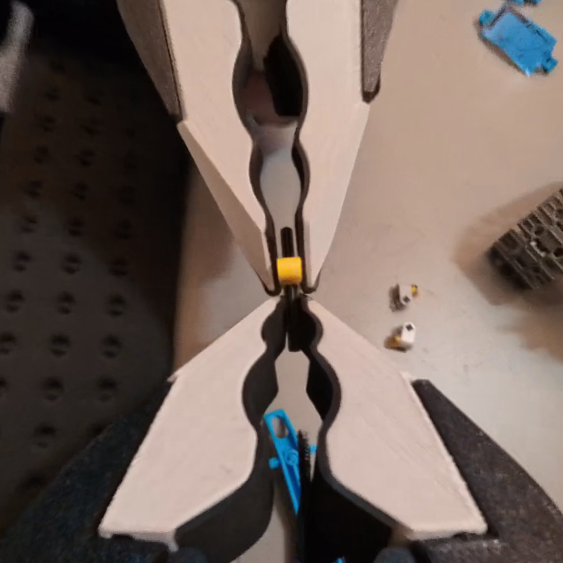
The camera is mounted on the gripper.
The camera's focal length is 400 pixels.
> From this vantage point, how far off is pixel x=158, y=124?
25.6cm
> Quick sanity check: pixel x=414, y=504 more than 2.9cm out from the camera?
Yes
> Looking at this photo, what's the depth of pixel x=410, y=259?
25.7cm
